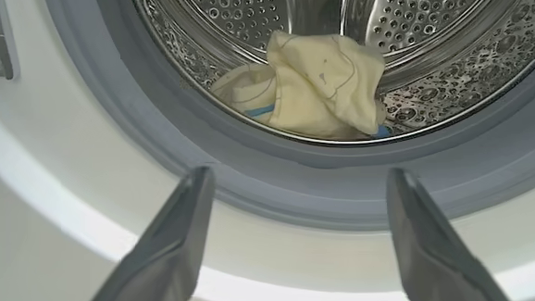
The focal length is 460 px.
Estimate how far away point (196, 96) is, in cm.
32.4
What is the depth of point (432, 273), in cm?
7.7
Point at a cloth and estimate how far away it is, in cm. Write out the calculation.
Location: (308, 92)
Edge pixels: (297, 133), (305, 36)
Apparent size = sqrt((305 - 297)^2 + (133 - 36)^2) = 97 px
Physical size ≈ 7.7 cm
Distance from the camera = focal length * physical size / apparent size = 460 * 7.7 / 97 = 36.5 cm
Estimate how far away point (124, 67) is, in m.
0.253
